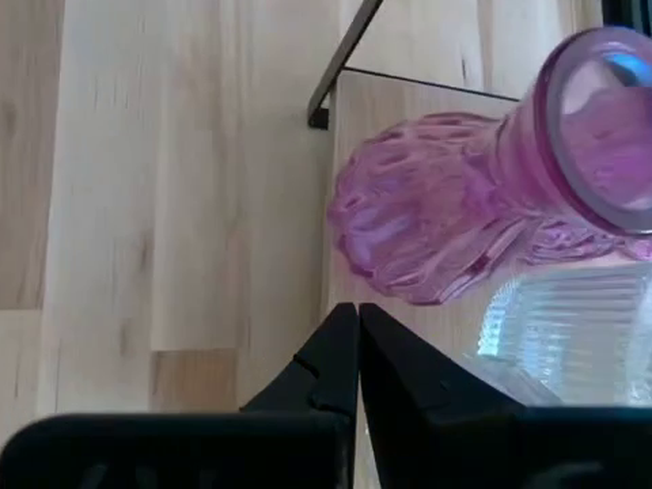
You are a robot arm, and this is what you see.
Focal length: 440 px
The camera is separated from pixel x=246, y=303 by 0.21 m.
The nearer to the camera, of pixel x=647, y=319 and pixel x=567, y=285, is pixel x=647, y=319.
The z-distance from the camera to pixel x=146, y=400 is 0.19 m.
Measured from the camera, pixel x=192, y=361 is 0.20 m away.
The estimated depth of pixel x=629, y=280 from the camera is 0.14 m.
